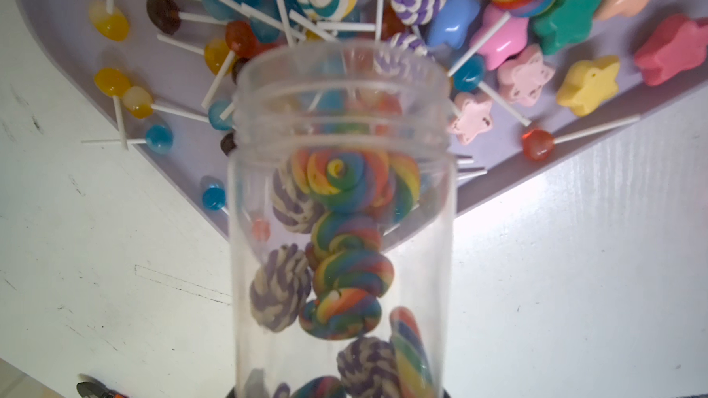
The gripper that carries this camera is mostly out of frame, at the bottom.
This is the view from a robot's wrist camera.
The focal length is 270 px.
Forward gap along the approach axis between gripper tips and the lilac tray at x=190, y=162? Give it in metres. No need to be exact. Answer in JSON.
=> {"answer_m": 0.11}
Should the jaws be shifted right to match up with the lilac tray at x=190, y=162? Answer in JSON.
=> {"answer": false}
